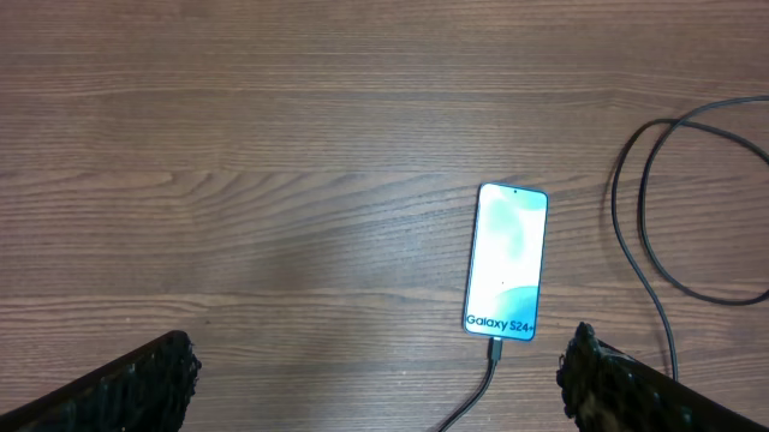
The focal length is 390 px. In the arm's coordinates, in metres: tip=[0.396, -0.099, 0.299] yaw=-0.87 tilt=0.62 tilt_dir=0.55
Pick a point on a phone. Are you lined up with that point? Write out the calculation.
Phone: at (511, 217)
Where the gripper would land if it went straight down: (351, 295)
Offset right in the picture ≈ 0.166 m
Offset up in the picture ≈ 0.081 m
Picture right, in the arm's axes = (cos(yaw), sin(yaw)) = (cos(-0.87), sin(-0.87)) = (0.645, -0.764)
Picture up, in the arm's axes = (-sin(yaw), cos(yaw)) = (0.764, 0.645)
Move = offset right * picture right + offset up * picture up = 0.166 * (0.645, -0.764) + 0.081 * (0.764, 0.645) = (0.169, -0.075) m
Target = tip + move = (0.396, -0.099) + (0.169, -0.075) = (0.565, -0.174) m
Length of the move = sqrt(0.169^2 + (-0.075)^2) = 0.185 m
Lined up (within 0.02 m)? 0.185 >= 0.02, so no
